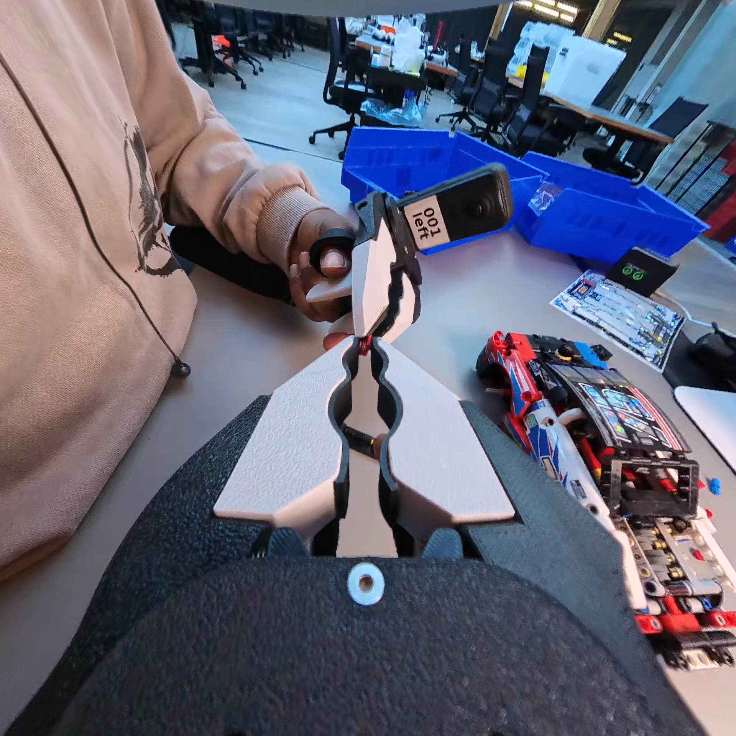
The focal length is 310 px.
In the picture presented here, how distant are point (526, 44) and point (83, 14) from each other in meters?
5.772

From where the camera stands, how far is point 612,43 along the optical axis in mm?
4920

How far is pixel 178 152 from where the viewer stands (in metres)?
0.304

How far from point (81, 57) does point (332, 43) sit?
3.212 meters

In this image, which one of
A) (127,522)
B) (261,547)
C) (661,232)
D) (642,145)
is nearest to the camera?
(261,547)

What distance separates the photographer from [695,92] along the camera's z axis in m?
3.918

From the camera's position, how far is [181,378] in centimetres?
24.4

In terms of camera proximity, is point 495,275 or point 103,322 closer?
point 103,322

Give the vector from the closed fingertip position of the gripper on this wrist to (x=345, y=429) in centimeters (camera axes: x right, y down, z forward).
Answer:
(-1.8, 6.3, 9.0)

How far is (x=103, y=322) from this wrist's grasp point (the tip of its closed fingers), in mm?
166

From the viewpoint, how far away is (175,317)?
0.256 meters

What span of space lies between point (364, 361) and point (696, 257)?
4490 mm

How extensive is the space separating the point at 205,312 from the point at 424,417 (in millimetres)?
281

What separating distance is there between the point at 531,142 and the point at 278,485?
12.900ft

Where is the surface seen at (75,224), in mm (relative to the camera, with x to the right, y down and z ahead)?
(-158, -78, 166)

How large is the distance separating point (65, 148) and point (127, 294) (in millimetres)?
81

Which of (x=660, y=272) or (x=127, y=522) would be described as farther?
(x=660, y=272)

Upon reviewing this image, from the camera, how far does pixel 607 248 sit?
0.577m

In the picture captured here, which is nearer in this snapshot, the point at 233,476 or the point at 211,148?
the point at 233,476

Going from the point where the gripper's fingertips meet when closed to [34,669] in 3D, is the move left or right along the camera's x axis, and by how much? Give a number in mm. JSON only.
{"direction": "left", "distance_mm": 147}

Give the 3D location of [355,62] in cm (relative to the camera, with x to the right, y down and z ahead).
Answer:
(-9.4, -230.5, 233.1)

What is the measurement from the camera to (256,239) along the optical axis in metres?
0.306

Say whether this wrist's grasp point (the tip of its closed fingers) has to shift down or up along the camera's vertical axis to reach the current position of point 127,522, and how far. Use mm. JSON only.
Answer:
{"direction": "down", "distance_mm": 104}

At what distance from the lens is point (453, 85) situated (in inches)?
188.69

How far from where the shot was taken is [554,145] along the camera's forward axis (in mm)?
3023

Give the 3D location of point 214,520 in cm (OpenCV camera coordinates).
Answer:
(-3.1, 3.1, 6.3)

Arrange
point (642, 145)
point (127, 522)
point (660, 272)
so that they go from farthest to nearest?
point (642, 145), point (660, 272), point (127, 522)
